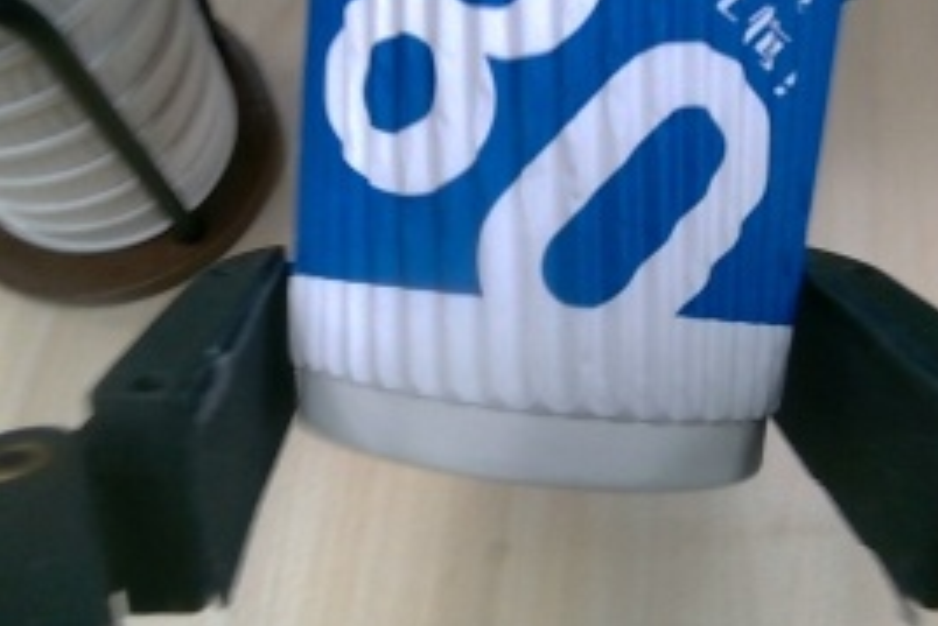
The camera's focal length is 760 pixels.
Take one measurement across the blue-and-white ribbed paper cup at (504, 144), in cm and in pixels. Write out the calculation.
Physical span ~ 5.0 cm
Edges: (305, 132), (815, 163)
Span in pixels = sqrt((815 - 305)**2 + (163 - 132)**2) = 511 px
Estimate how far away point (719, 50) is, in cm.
6.8
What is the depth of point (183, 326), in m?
0.08
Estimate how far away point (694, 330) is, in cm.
7.2
